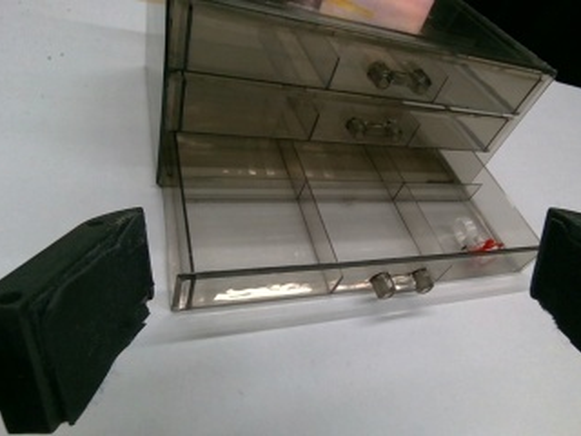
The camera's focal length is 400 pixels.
The real-world distance between the surface at (442, 129) and the surface at (376, 198) is approximately 6.3 cm.
The surface at (376, 198) sits 27.1 cm from the camera.
The depth at the surface at (442, 129) is 25.4 cm.
The distance between the camera and the surface at (118, 155) comes out to 23.6 cm.
Out of the surface at (196, 169) and the surface at (349, 402), the one further from the camera is the surface at (196, 169).
The estimated depth of the surface at (73, 373) from the camera is 6.6 cm.
